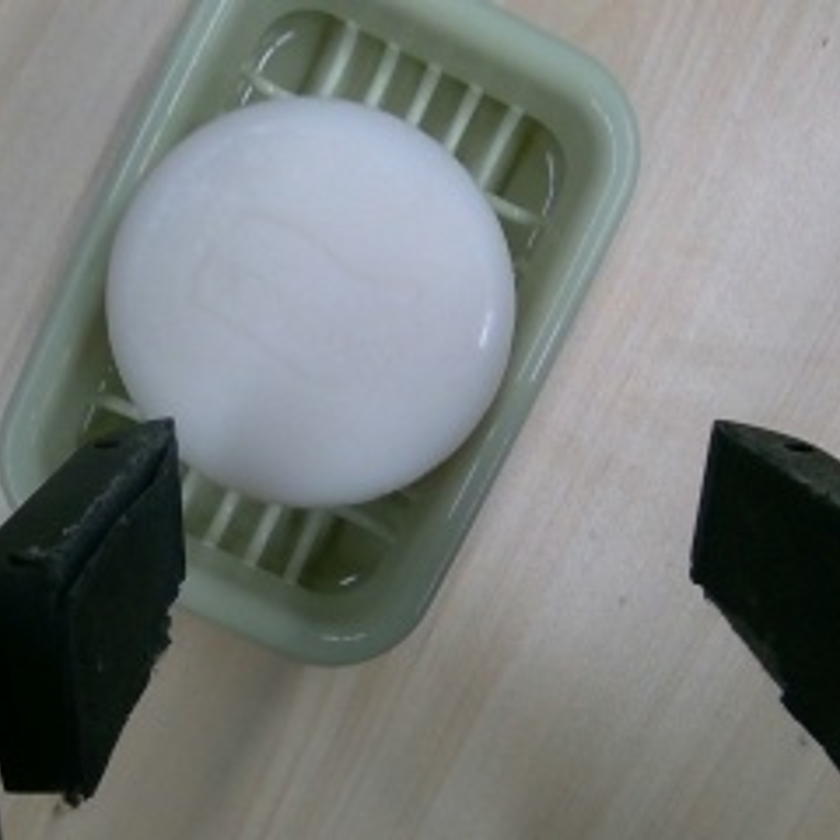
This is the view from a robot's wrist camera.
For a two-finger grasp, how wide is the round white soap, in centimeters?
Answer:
6.3
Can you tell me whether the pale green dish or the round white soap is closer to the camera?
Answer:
round white soap
